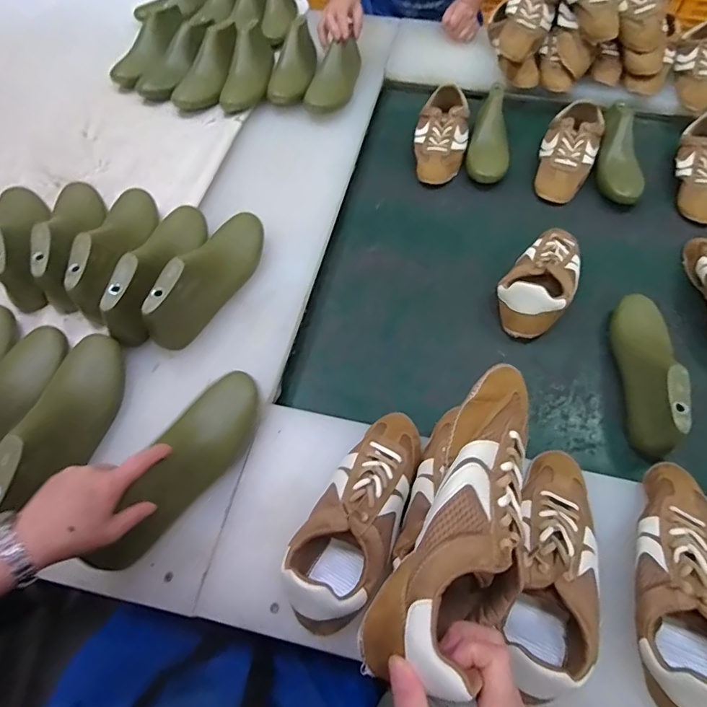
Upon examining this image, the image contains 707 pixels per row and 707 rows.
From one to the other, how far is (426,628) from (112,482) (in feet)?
1.008

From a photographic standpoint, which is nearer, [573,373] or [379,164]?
[573,373]

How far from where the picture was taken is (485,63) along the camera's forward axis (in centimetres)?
106.9

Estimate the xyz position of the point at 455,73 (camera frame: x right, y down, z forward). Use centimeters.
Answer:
(24.1, -66.1, 106.4)

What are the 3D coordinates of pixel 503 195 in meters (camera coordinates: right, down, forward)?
(0.289, -0.303, 0.867)

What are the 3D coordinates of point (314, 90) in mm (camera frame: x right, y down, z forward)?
(-78, -523, 897)

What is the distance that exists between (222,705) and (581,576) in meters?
0.372

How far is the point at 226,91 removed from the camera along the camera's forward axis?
90.2 centimetres

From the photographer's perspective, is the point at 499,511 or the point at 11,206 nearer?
the point at 499,511

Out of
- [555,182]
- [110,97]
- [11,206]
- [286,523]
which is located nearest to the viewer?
[286,523]

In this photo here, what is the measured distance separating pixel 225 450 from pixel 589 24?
42.42 inches

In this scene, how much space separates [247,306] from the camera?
2.152ft

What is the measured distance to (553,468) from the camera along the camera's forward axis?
50.3 centimetres

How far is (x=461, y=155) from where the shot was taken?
891 millimetres

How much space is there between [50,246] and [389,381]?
50.5 centimetres

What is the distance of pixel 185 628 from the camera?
1.756 feet

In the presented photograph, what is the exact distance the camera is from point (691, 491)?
493mm

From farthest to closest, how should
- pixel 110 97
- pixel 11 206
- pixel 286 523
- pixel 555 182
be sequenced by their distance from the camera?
pixel 110 97 → pixel 555 182 → pixel 11 206 → pixel 286 523

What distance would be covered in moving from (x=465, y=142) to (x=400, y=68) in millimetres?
305

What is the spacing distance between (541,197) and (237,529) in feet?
2.544

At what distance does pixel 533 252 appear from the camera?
72.1 centimetres

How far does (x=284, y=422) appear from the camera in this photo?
0.567 m

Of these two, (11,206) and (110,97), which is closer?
(11,206)
